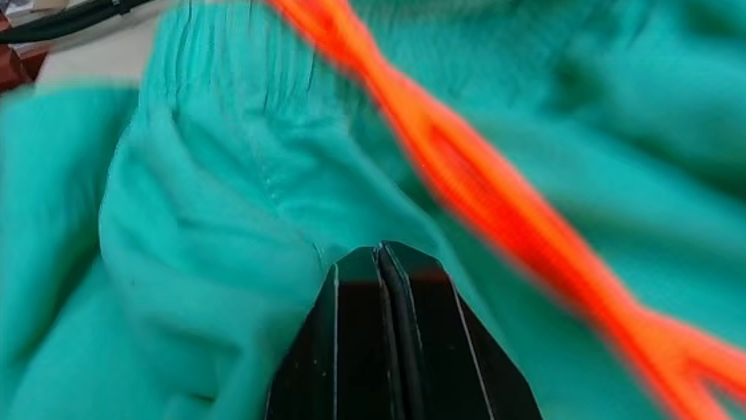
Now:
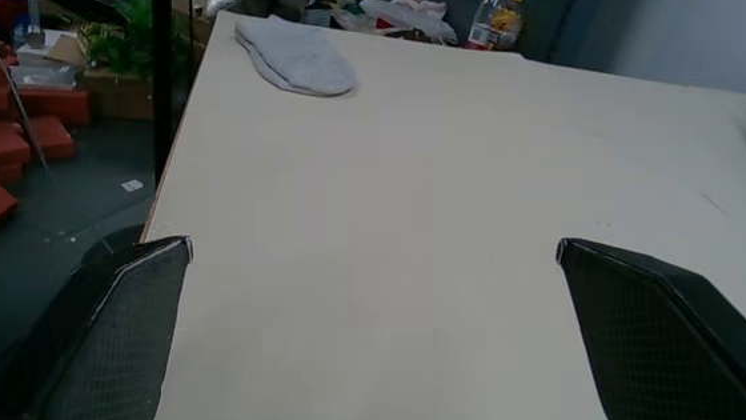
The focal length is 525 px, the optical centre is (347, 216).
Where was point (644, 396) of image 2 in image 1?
on the gripper
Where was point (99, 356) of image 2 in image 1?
on the gripper
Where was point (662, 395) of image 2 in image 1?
on the gripper
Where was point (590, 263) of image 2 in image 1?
on the gripper
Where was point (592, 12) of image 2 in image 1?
out of view
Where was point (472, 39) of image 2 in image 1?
out of view
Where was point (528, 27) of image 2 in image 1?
out of view
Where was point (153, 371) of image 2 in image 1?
on the gripper
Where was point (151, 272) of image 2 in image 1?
on the gripper
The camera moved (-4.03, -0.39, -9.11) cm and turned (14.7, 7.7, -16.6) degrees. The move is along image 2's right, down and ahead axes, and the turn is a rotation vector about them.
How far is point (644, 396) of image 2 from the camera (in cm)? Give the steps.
Same point in image 1: it moves with the camera, so can't triangulate
Estimated depth ≈ 7.5 cm
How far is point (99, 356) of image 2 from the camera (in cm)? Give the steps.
Same point in image 1: it moves with the camera, so can't triangulate
Estimated depth ≈ 6.4 cm
